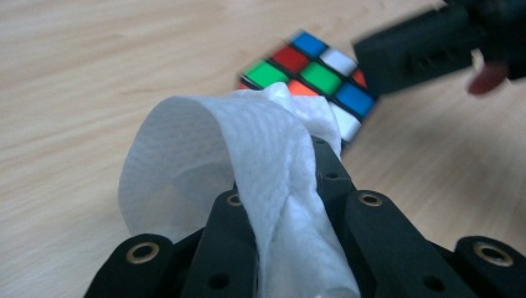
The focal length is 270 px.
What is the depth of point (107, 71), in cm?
18.0
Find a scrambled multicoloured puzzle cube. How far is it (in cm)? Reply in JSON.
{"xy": [318, 71], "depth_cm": 13.0}
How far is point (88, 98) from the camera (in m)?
0.165
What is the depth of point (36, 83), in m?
0.164
